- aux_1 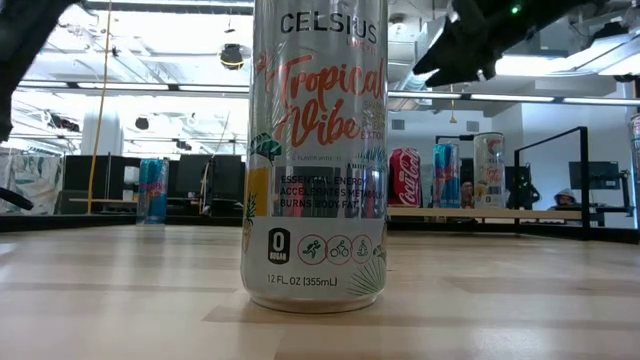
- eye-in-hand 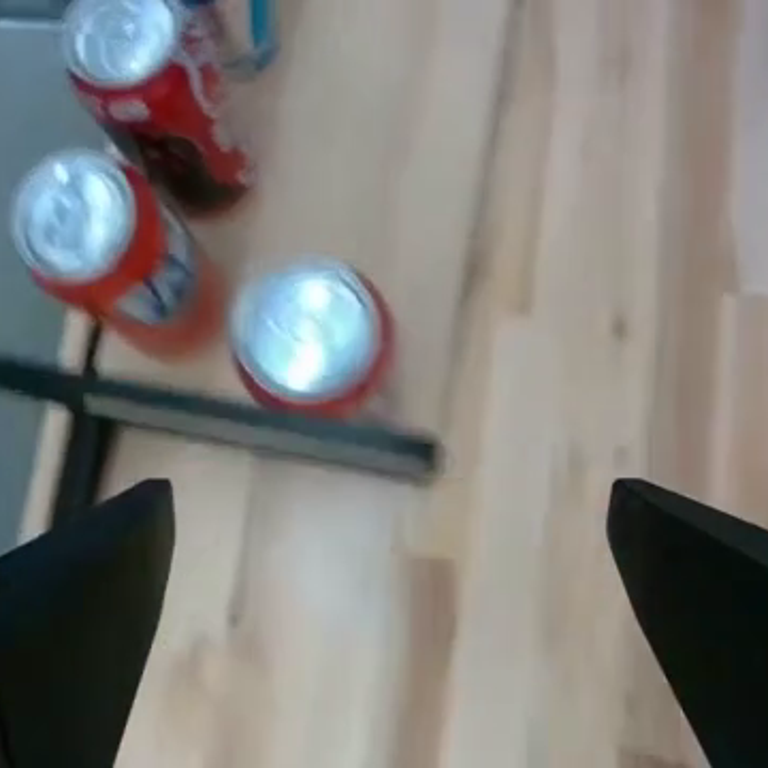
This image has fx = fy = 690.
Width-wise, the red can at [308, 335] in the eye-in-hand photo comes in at six centimetres.
